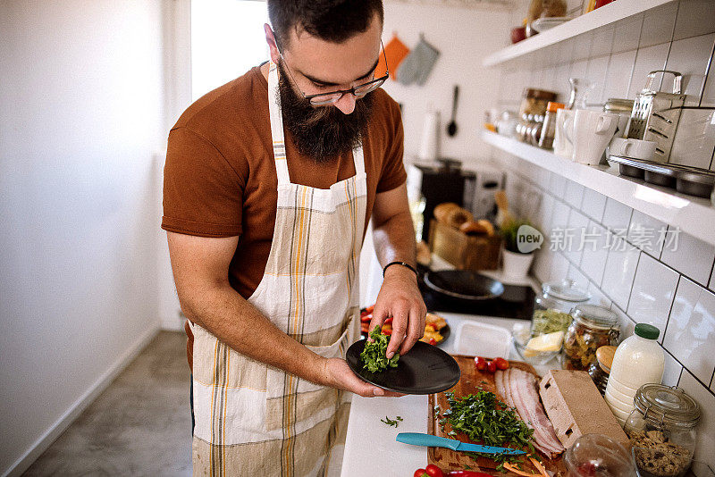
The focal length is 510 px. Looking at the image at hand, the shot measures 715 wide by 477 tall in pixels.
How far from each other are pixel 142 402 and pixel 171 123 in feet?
5.54

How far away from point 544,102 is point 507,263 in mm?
738

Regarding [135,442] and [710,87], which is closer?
[710,87]

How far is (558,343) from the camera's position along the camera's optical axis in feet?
4.54

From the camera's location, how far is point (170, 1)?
2996mm

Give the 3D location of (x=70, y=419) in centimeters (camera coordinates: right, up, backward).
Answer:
(-135, -85, -238)

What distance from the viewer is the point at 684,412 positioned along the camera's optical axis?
96 centimetres

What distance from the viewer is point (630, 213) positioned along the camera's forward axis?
1358mm

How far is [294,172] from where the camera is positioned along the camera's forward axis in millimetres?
1107

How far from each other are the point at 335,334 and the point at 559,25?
1.04m

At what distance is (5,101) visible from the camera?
1.79 m

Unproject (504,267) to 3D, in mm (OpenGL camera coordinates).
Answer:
(632, -125, -2180)

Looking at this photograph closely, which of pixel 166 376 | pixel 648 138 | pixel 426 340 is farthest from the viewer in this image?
pixel 166 376

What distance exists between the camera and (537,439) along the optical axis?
105 cm

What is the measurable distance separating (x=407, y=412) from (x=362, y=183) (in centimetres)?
54

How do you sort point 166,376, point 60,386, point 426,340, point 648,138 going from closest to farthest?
1. point 648,138
2. point 426,340
3. point 60,386
4. point 166,376

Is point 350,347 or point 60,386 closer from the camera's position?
point 350,347

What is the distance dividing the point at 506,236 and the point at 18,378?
2.05 m

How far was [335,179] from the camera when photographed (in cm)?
117

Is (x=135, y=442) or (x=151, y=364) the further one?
(x=151, y=364)

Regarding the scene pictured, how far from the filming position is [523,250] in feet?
6.88

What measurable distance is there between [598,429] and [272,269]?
745 millimetres

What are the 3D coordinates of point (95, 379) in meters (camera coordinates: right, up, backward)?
(-1.35, -0.73, -2.62)
